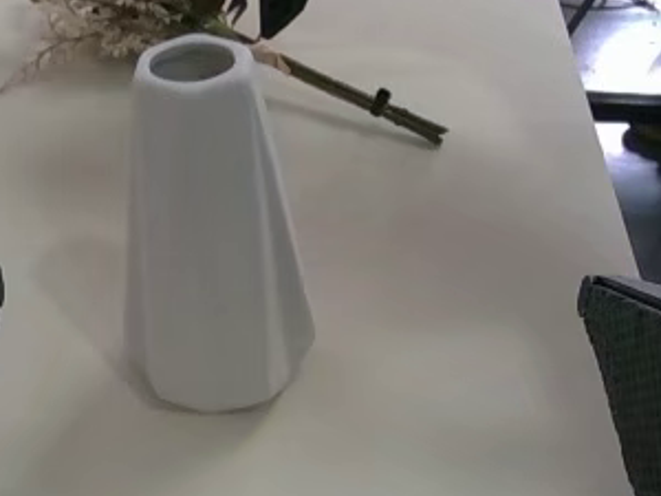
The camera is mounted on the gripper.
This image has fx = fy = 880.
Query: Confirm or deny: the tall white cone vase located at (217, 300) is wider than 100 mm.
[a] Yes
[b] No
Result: b
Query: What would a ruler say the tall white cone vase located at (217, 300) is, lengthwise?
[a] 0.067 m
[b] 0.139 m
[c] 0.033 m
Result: b
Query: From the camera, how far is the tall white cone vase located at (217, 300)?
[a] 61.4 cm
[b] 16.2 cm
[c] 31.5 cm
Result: c
